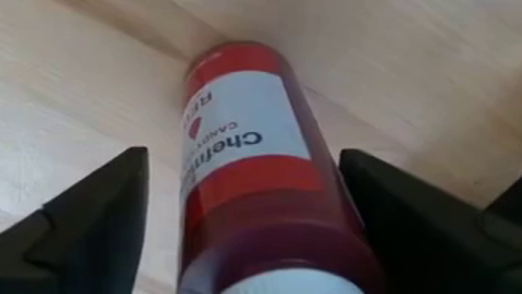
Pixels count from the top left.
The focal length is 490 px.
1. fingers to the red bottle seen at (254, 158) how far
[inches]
1 in.
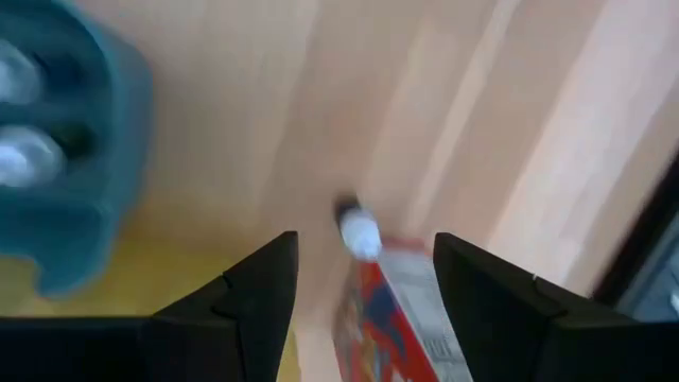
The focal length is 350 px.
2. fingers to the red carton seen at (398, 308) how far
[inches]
2 in.
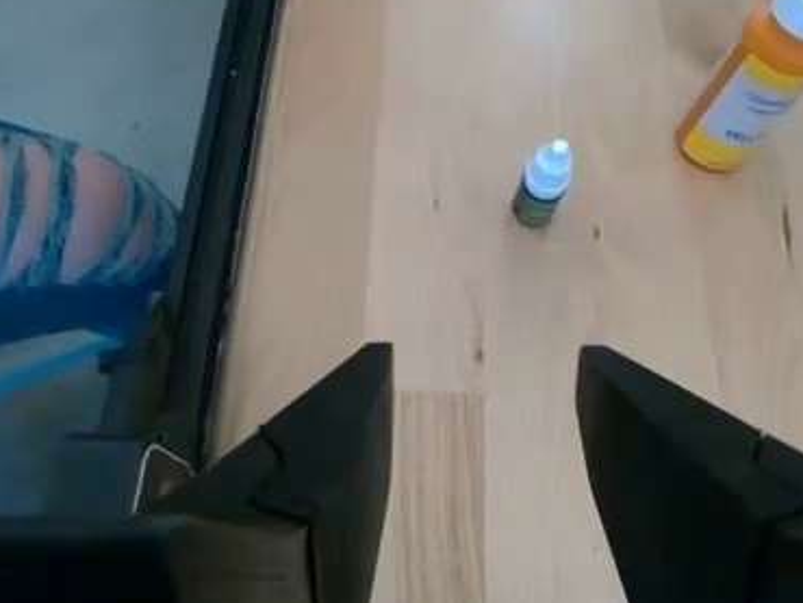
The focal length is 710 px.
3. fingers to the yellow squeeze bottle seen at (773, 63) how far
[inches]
8 in.
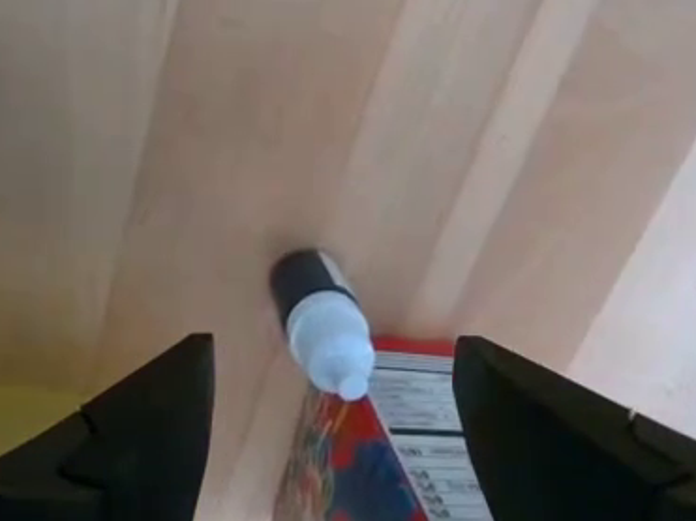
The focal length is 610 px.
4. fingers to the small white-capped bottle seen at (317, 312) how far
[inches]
1 in.
